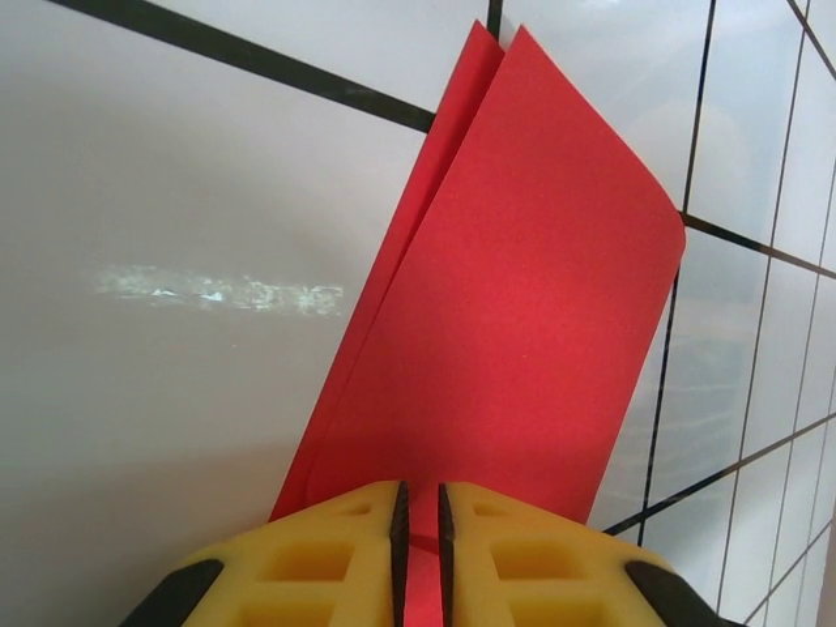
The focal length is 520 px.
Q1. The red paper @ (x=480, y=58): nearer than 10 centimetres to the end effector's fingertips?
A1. Yes.

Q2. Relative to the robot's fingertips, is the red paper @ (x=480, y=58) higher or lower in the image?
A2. Higher.

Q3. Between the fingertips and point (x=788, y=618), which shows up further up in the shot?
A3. The fingertips.

